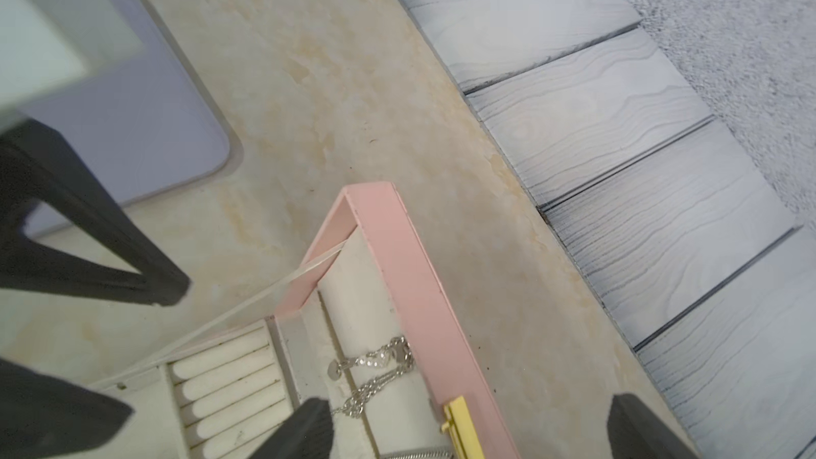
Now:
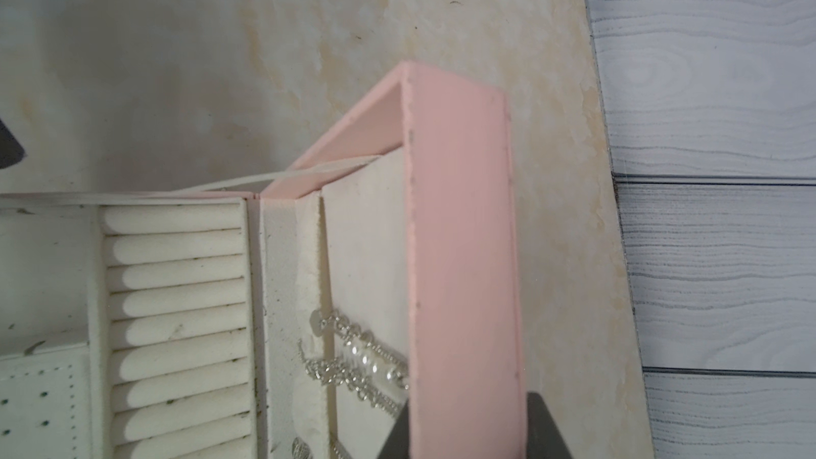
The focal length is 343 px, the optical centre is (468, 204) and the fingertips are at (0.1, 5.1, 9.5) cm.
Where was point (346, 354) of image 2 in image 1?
[364, 374]
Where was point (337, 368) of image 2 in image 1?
[361, 392]
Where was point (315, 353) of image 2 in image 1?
[345, 398]
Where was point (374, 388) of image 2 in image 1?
[387, 372]
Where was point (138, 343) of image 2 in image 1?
[213, 457]
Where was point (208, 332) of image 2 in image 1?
[263, 431]
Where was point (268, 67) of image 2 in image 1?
[253, 235]
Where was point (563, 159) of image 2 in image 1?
[493, 211]
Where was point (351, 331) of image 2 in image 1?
[362, 356]
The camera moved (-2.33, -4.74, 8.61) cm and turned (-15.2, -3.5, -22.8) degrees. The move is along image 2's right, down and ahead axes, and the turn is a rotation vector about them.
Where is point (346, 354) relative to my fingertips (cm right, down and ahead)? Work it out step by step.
In image 1: (364, 374)
Lens distortion: small
Corrected for the turn = (364, 374) rotated by (15.2, 3.5, 22.8) degrees = (357, 228)
Disparity in y = 228 − 354 = -126 px
Pixels from centre = 228 − 204 = 24 px
Depth = (focal length × move down − pixels from centre × move ahead) / disparity = (343 × (-4.74) − 24 × 8.61) / (-126) = (-1625.82 − 206.64) / (-126) = -1832.46 / (-126) = 14.5 cm
Right of the camera ≈ -5.2 cm
Down from the camera ≈ 5.9 cm
From the fingertips = (right, down, depth) − fingertips = (-5.2, 5.9, 14.5) − (0.1, 5.1, 9.5) = (-5.3, 0.8, 5.0) cm
Is that point where the fingertips would close? no
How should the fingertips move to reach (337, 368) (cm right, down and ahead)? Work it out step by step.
In image 1: (361, 392)
Lens distortion: small
Corrected for the turn = (361, 392) rotated by (15.2, 3.5, 22.8) degrees = (350, 241)
Disparity in y = 241 − 368 = -127 px
Pixels from centre = 241 − 204 = 37 px
Depth = (focal length × move down − pixels from centre × move ahead) / disparity = (343 × (-4.74) − 37 × 8.61) / (-127) = (-1625.82 − 318.57) / (-127) = -1944.39 / (-127) = 15.3 cm
Right of the camera ≈ -5.9 cm
Down from the camera ≈ 6.8 cm
From the fingertips = (right, down, depth) − fingertips = (-5.9, 6.8, 15.3) − (0.1, 5.1, 9.5) = (-6.0, 1.7, 5.8) cm
Is that point where the fingertips would close? no
